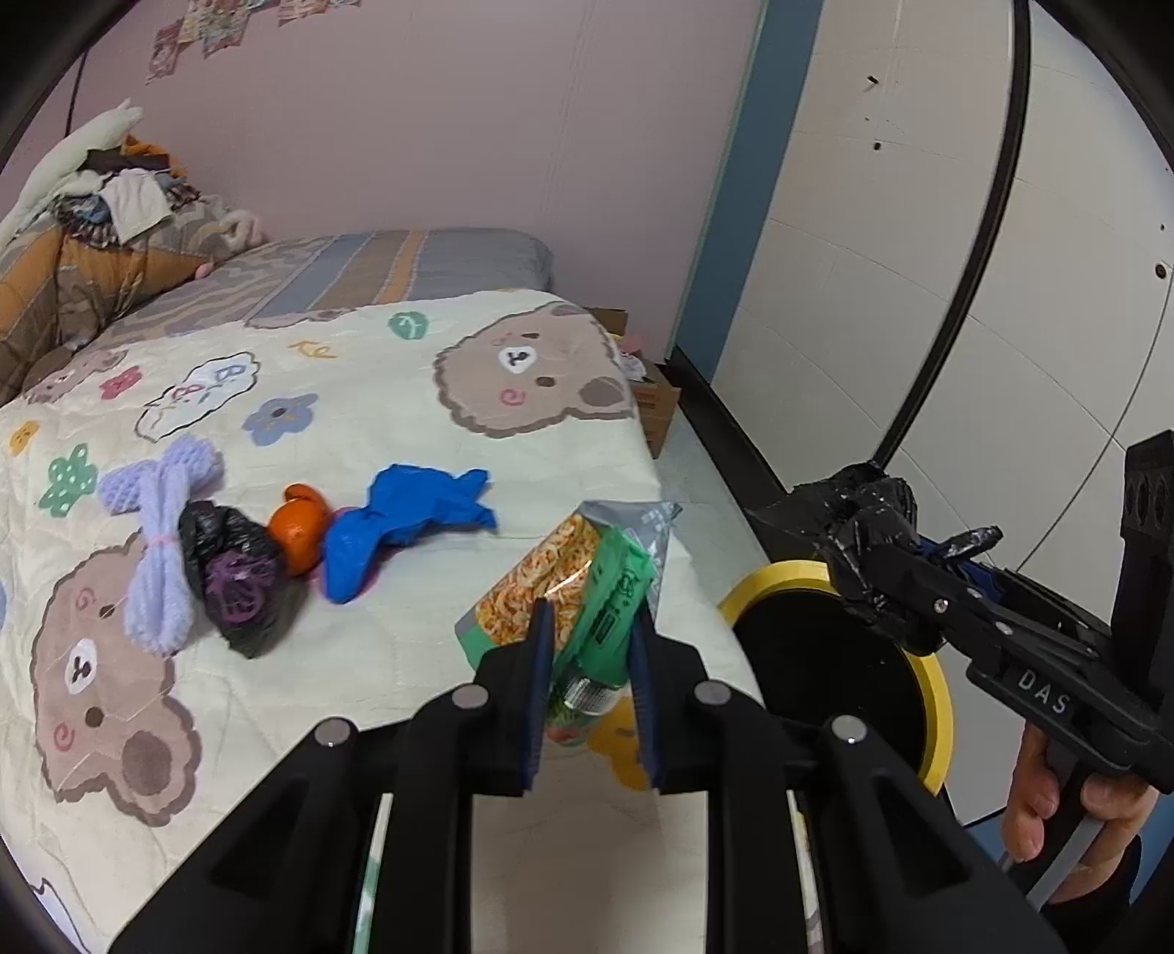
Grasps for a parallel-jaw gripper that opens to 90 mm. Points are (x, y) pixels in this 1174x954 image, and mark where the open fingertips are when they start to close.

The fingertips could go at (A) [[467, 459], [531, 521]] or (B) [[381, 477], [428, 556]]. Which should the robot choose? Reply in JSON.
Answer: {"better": "B", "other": "slips"}

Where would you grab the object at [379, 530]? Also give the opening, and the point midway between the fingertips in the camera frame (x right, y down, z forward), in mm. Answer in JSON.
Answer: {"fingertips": [[369, 479], [412, 566]], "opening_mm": 85, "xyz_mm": [-129, 13, 272]}

